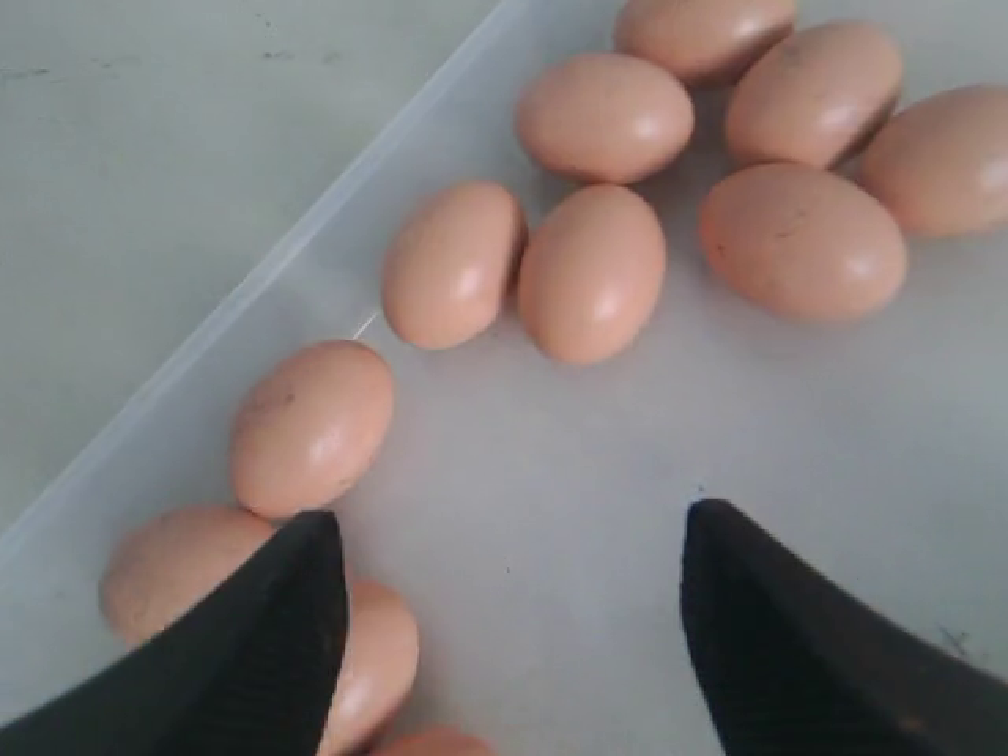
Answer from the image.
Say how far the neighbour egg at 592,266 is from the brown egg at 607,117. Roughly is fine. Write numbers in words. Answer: two inches
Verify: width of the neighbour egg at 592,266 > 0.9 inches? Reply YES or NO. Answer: YES
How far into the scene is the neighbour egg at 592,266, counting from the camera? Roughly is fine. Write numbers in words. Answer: nine inches
